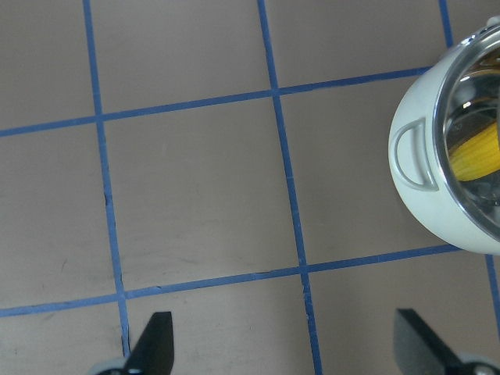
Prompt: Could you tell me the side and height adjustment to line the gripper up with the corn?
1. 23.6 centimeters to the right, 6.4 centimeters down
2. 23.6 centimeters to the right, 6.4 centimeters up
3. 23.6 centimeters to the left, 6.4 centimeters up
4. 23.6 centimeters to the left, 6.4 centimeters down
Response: 2.

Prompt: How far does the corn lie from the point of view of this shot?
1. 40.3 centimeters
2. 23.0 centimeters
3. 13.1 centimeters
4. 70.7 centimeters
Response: 1.

